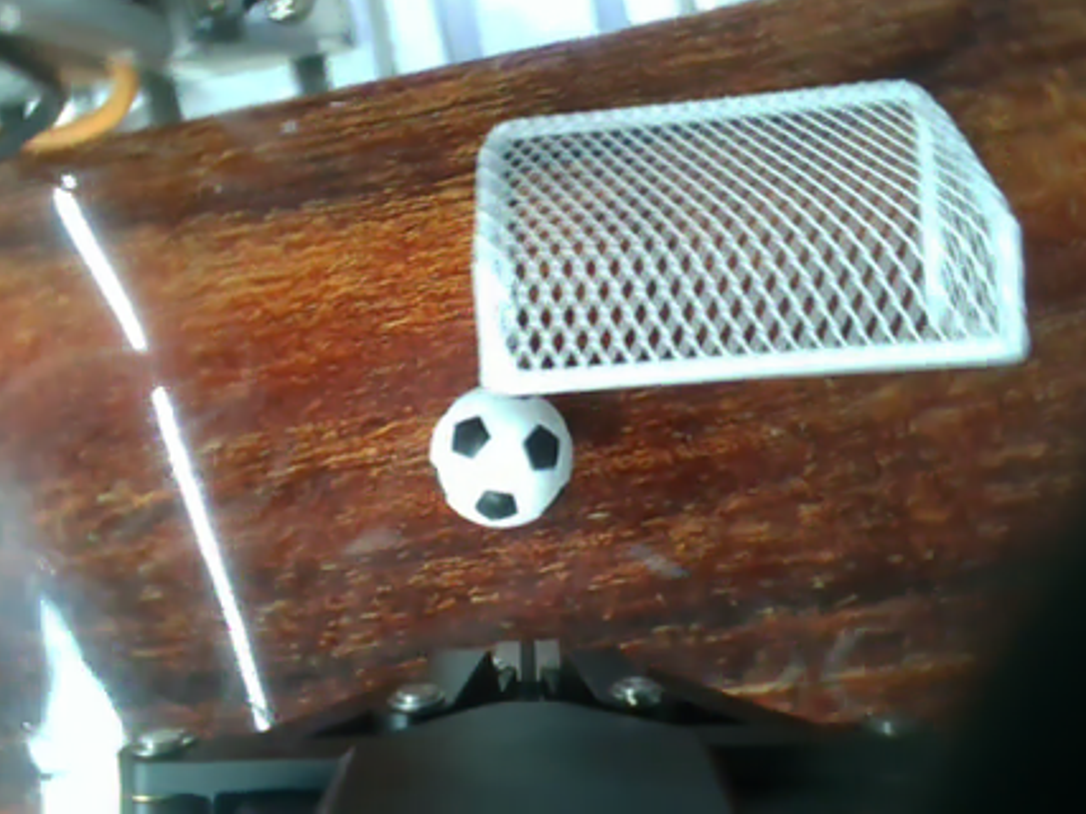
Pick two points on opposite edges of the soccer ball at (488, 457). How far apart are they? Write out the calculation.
Real span ≈ 3.4 cm
Edges: (430, 449), (568, 470)
Apparent span = sqrt((568 - 430)^2 + (470 - 449)^2) = 140 px
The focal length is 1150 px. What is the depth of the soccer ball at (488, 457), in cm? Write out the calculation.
Depth = focal length * real span / apparent span = 1150 * 3.4 / 140 = 27.9 cm
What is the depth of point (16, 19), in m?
0.201
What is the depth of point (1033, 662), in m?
0.306
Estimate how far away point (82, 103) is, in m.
0.287
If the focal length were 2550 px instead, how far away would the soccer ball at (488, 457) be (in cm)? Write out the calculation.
Depth = focal length * real span / apparent span = 2550 * 3.4 / 140 = 61.9 cm
